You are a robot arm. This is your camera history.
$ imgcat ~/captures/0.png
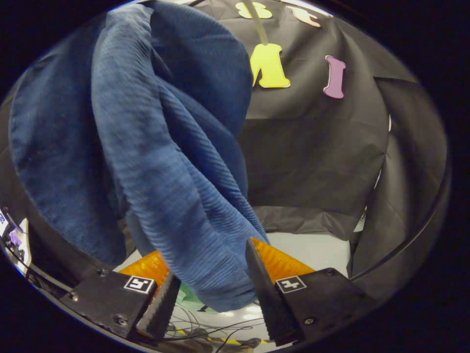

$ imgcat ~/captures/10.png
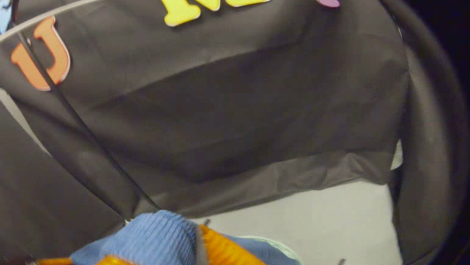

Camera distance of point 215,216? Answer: About 1129 millimetres
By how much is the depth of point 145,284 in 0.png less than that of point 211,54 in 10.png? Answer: 525 millimetres
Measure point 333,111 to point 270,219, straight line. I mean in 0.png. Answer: About 965 millimetres
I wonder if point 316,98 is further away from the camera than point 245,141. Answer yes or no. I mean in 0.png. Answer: No
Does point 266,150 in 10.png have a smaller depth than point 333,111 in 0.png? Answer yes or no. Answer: No
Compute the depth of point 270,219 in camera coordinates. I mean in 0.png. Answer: About 1174 millimetres
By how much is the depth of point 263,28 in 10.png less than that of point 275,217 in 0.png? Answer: 628 millimetres
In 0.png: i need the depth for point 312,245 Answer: About 929 millimetres
